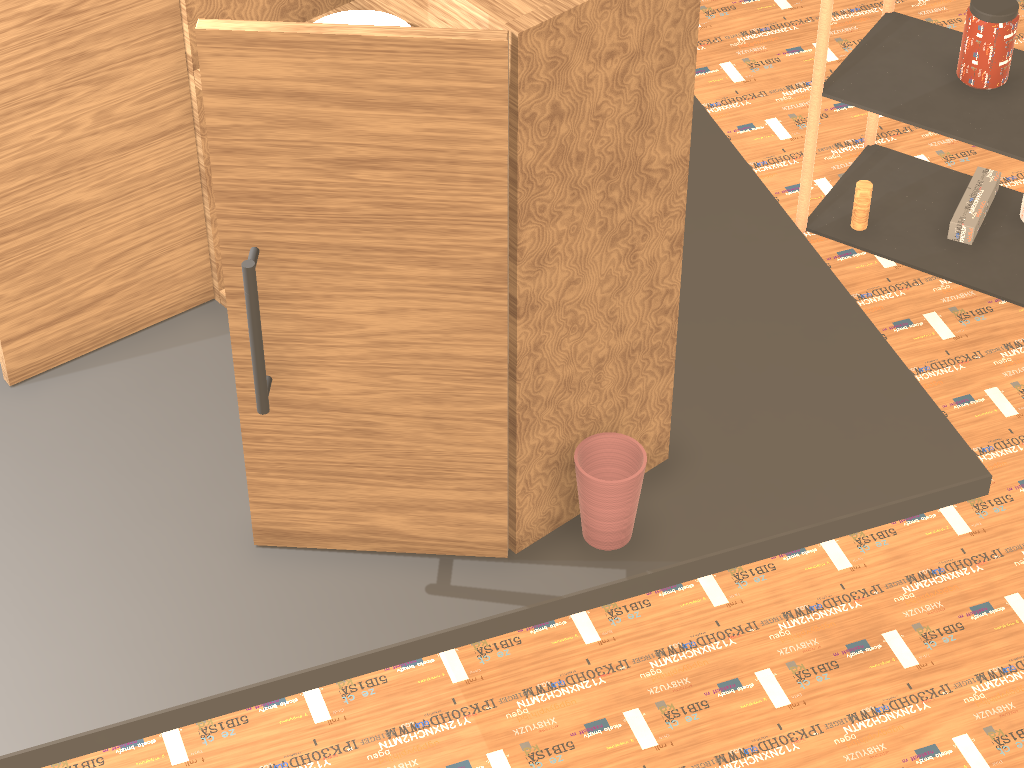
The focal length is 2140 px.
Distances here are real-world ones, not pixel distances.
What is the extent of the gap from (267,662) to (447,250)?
16.65 inches

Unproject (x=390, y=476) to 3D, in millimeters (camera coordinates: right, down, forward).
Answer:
(-110, 84, 1940)

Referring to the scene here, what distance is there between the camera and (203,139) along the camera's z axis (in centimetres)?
213.9

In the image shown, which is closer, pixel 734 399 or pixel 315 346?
pixel 315 346

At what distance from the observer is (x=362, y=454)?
192.4 centimetres

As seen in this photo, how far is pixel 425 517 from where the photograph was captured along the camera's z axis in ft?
6.473

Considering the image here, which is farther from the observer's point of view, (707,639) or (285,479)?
(707,639)

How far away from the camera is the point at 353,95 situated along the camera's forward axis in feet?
5.456

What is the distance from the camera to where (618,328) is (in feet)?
6.321

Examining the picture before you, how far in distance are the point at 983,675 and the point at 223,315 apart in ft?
4.161

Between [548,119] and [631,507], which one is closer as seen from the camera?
[548,119]

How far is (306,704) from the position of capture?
2910mm

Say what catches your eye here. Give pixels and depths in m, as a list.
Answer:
- cup (609, 487): 1.944 m

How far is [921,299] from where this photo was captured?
3.551 m

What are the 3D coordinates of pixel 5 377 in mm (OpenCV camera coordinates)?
(-517, -7, 2179)

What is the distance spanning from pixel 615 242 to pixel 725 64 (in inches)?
90.15

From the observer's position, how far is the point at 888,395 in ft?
7.135

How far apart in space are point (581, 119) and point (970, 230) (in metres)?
2.031
